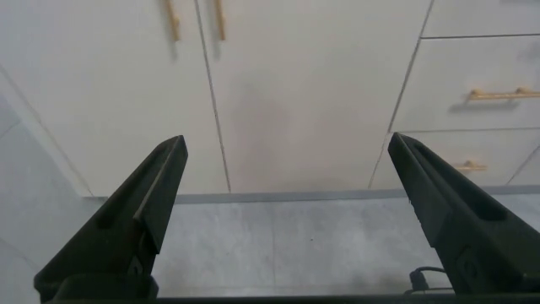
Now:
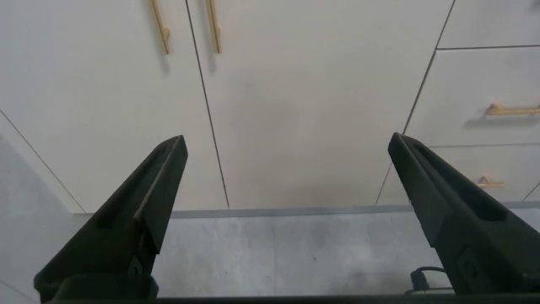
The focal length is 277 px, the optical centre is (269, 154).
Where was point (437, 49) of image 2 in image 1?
[421, 38]
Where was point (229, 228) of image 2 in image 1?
[230, 213]
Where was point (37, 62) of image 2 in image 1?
[56, 49]
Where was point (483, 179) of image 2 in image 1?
[468, 163]
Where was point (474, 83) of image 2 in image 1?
[456, 70]
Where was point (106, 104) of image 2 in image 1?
[118, 89]
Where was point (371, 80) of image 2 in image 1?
[362, 67]
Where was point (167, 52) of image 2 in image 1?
[176, 39]
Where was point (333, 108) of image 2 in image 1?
[328, 94]
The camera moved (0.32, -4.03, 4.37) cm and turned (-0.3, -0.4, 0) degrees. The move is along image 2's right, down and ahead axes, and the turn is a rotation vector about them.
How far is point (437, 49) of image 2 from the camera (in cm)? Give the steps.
Match in image 1: (421, 38)
Lens distortion: small
Without the rotation = (421, 38) rotated by (0.3, 0.4, 0) degrees = (424, 36)
Shift in x = 424 - 437 = -13 px
Pixels from centre = 424 - 269 = 155 px
Depth = (focal length × move right - pixels from centre × move ahead) / shift = (277 × 0.32 - 155 × 4.37) / (-13) = (88.64 - 677.35) / (-13) = -588.71 / (-13) = 45.3 cm
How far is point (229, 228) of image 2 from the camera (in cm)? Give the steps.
Match in image 1: (230, 213)
Lens distortion: small
Without the rotation = (230, 213) rotated by (0.3, 0.4, 0) degrees = (232, 211)
Shift in y = 211 - 228 = -17 px
Pixels from centre = 211 - 154 = 57 px
Depth = (focal length × move down - pixels from centre × move ahead) / shift = (277 × (-4.03) - 57 × 4.37) / (-17) = (-1116.31 - 249.09) / (-17) = -1365.4 / (-17) = 80.3 cm
